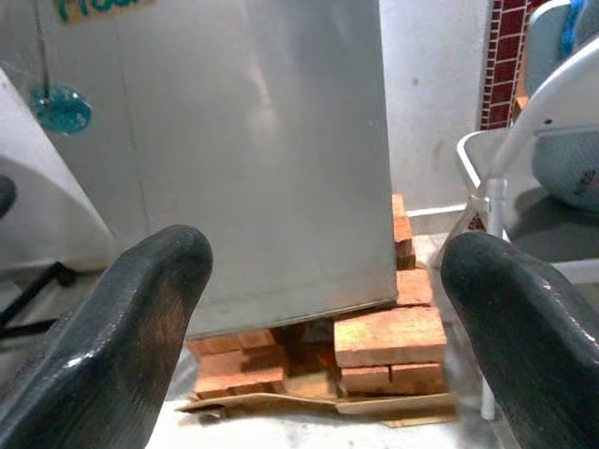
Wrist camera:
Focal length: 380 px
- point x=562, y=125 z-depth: 43 centimeters.
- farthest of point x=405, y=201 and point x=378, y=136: Point x=405, y=201.
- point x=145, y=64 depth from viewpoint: 44 centimeters.
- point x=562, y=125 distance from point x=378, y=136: 21 centimeters.
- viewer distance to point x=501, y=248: 8 centimeters.
